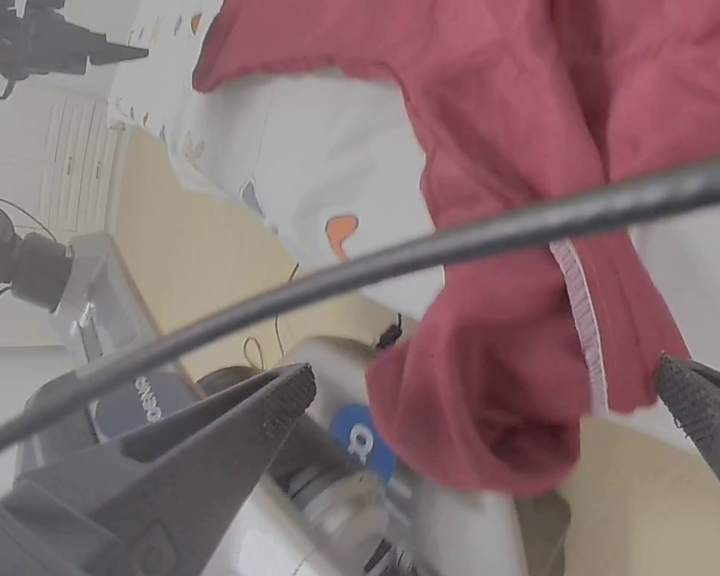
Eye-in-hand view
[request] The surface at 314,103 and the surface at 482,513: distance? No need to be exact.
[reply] That's roughly 41 centimeters.
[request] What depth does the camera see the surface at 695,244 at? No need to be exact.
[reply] Somewhere near 11 centimeters.
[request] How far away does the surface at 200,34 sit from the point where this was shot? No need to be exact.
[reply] I'd say 45 centimeters.
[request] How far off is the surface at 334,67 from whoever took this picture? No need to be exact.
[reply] About 25 centimeters.
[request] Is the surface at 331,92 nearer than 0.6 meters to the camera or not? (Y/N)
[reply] Y.
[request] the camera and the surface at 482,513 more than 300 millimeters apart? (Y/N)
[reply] Y.
